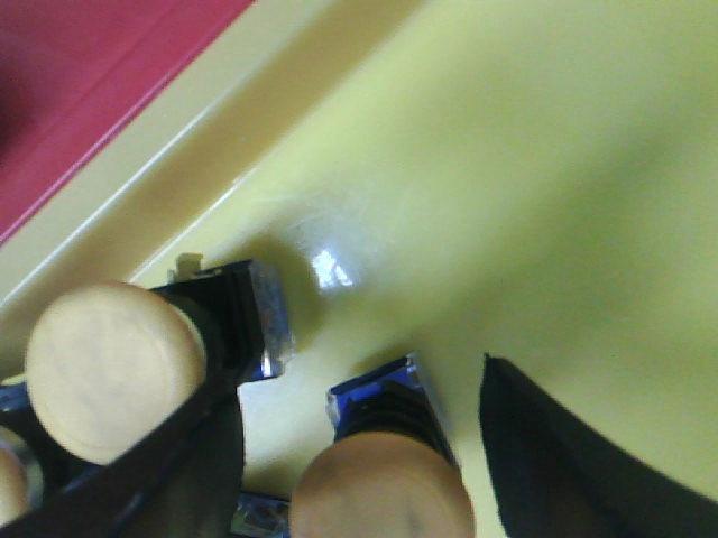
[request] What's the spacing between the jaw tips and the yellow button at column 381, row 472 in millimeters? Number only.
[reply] 14
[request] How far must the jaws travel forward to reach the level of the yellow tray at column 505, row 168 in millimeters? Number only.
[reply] 76
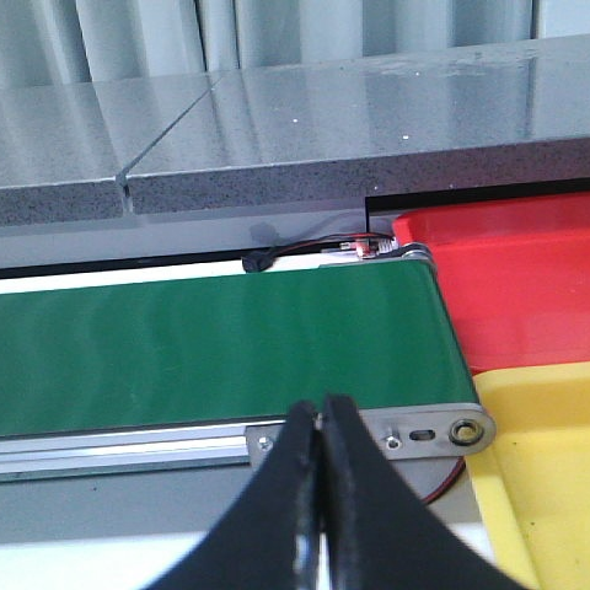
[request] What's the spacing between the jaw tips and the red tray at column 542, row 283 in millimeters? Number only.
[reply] 430
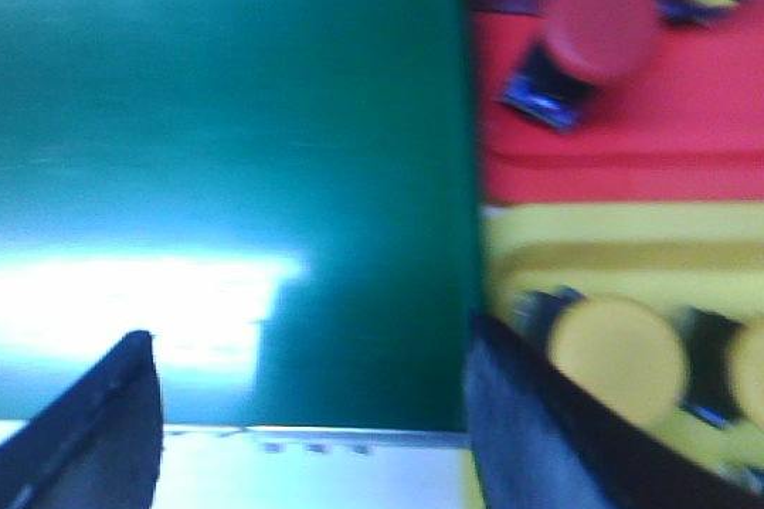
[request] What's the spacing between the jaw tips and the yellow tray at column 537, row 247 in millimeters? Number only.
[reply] 176
